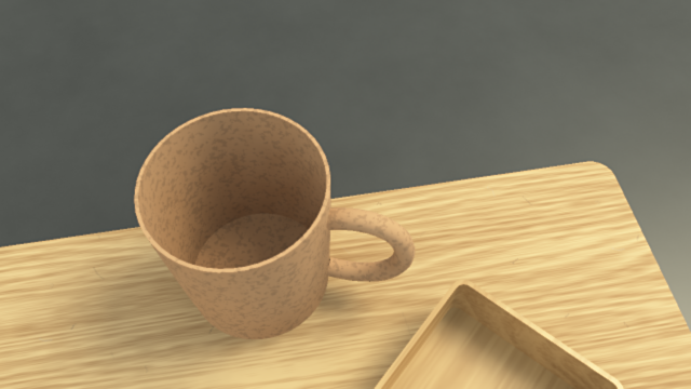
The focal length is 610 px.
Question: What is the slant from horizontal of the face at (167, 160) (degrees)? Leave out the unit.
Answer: 89

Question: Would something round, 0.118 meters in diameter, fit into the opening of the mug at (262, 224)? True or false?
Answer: False.

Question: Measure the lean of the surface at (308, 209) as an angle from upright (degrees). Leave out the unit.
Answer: 3

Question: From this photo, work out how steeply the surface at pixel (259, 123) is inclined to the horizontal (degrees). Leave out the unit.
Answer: 89

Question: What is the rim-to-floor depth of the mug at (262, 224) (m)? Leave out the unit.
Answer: 0.088

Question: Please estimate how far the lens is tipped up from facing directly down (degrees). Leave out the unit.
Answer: 32

